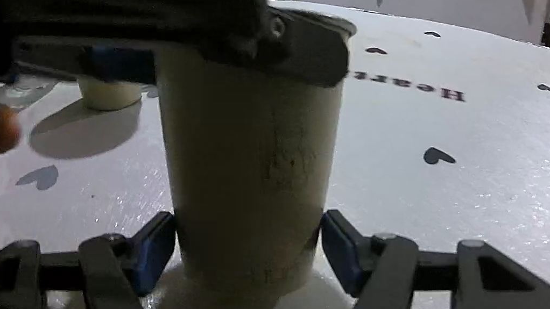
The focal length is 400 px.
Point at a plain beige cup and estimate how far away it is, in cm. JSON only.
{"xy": [249, 141], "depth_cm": 10.9}
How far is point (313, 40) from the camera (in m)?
0.10
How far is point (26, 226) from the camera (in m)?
0.20
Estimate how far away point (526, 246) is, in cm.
18.5
